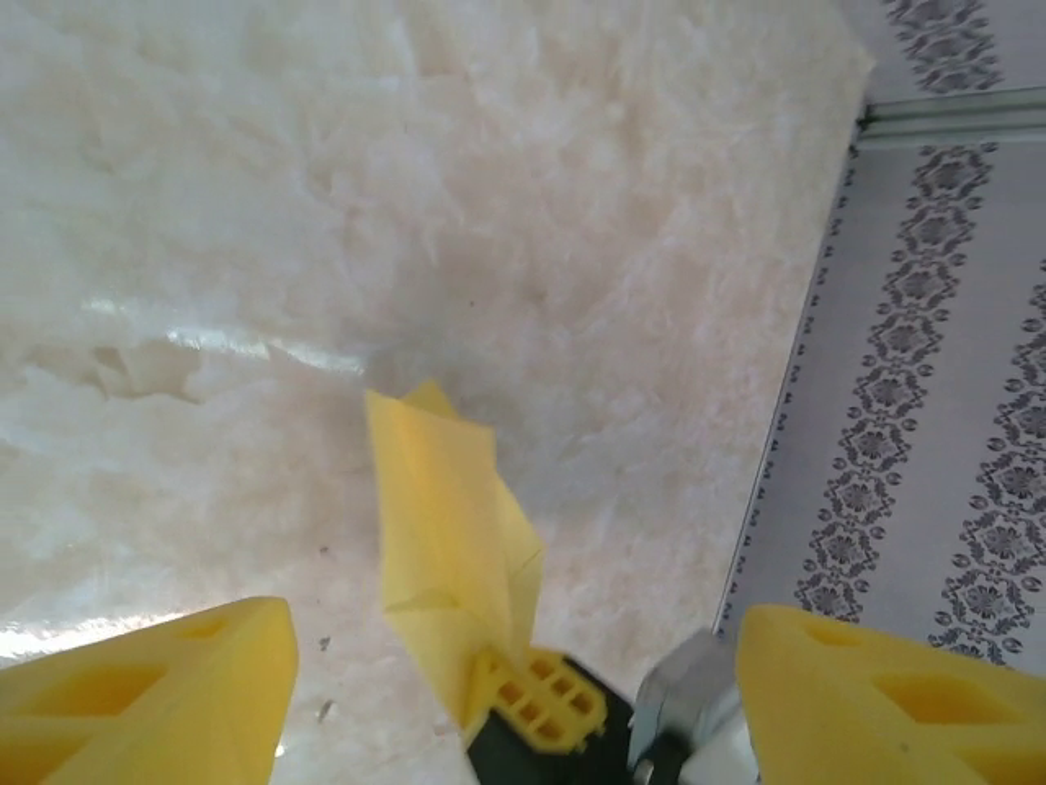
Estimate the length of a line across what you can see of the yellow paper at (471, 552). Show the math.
Real size ≈ 7.2 cm
Opposite edges: (382, 560), (542, 547)
Size in the image = √((542 − 382)² + (560 − 547)²) = 161 px
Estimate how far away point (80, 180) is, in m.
0.227
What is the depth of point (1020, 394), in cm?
61.4
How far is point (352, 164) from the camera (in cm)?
29.5
